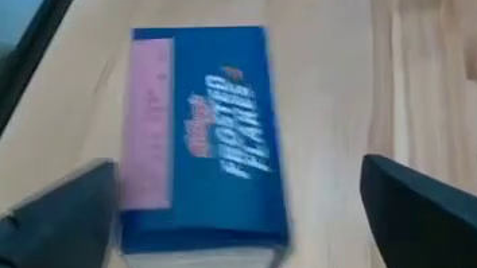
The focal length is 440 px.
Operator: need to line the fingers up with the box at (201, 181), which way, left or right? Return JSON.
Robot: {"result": "left"}
